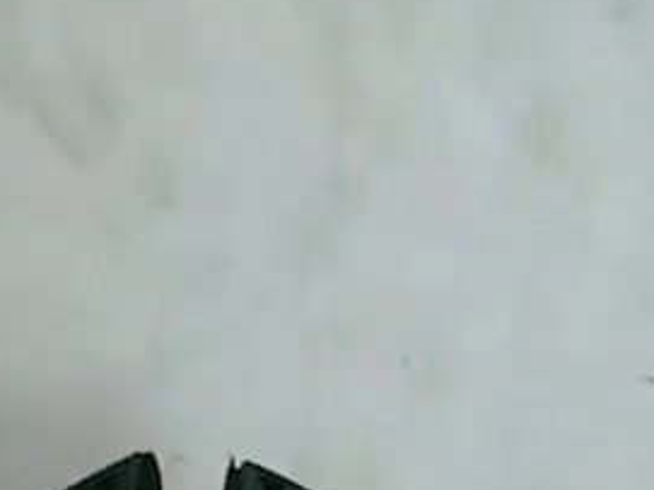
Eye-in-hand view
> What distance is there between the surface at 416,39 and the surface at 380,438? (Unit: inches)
2.5 inches
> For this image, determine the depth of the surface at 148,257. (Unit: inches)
6.7 inches
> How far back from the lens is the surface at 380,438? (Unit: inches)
6.6 inches
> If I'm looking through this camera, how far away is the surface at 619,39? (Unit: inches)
7.2 inches
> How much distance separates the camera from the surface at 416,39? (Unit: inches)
7.2 inches
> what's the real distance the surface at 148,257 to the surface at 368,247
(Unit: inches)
1.4 inches
